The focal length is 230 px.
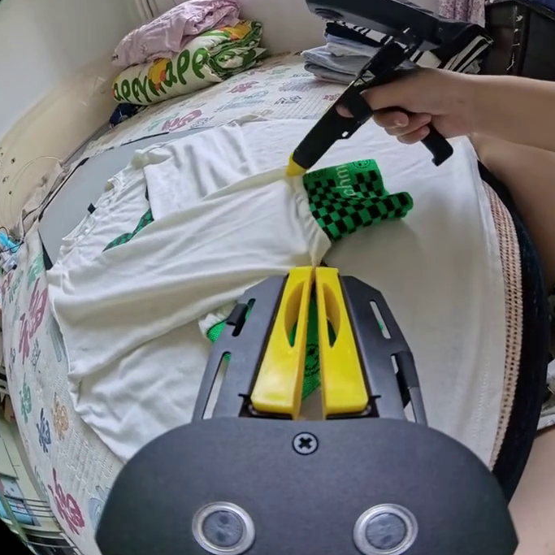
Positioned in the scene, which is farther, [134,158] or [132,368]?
[134,158]

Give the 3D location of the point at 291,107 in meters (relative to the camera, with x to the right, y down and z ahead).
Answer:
(0.025, -0.515, 0.578)

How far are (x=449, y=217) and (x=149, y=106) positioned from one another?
236.3 centimetres

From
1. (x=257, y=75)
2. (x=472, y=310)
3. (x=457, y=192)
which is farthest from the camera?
(x=257, y=75)

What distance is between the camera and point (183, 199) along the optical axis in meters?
0.419

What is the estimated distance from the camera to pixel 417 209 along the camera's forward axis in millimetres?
250

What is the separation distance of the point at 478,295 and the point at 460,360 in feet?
0.266

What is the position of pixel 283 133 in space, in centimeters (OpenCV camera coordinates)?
(0.4, -30.8, 43.4)

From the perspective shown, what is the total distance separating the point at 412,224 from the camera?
24.2cm

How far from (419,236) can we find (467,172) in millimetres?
187

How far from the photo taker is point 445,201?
0.804ft

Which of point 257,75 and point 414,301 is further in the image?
point 257,75

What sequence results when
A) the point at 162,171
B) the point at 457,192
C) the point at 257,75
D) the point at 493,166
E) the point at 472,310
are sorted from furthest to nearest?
the point at 257,75 → the point at 162,171 → the point at 493,166 → the point at 457,192 → the point at 472,310

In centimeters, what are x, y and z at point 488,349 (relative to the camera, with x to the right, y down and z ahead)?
(22.2, 8.2, 16.9)

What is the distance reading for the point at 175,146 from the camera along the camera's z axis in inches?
21.12

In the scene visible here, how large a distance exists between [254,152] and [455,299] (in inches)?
16.94

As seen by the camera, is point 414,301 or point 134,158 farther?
point 134,158

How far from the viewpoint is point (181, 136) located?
638 mm

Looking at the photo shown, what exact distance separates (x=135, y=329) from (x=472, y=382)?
43.1 centimetres

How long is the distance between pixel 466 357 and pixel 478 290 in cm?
8.1

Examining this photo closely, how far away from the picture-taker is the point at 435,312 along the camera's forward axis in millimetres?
197

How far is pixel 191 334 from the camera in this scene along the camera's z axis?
280 millimetres

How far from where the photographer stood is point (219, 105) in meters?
0.797
